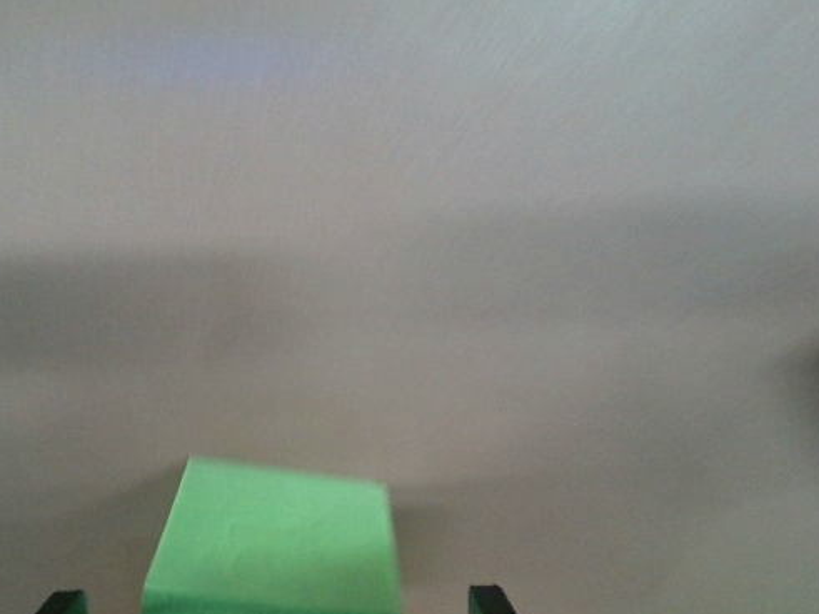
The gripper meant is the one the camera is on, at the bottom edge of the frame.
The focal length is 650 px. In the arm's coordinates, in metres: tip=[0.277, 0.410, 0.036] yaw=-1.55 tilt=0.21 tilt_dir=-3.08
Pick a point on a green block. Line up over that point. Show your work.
Green block: at (274, 599)
Where the gripper would land: (281, 596)
Offset right in the image ≈ -0.001 m
Offset up in the image ≈ 0.016 m
Image right, in the arm's axes = (cos(yaw), sin(yaw)) = (cos(-1.55), sin(-1.55)) = (0.021, -1.000)
Image up, in the arm's axes = (-sin(yaw), cos(yaw)) = (1.000, 0.021)
Move = offset right · image right + offset up · image up = -0.001 · (0.021, -1.000) + 0.016 · (1.000, 0.021) = (0.016, 0.001) m
New position = tip + move = (0.277, 0.410) + (0.016, 0.001) = (0.293, 0.411) m
Length of the move = √(0.016² + 0.001²) = 0.016 m
Lined up before the move (within 0.02 m)? 0.016 < 0.02, so yes
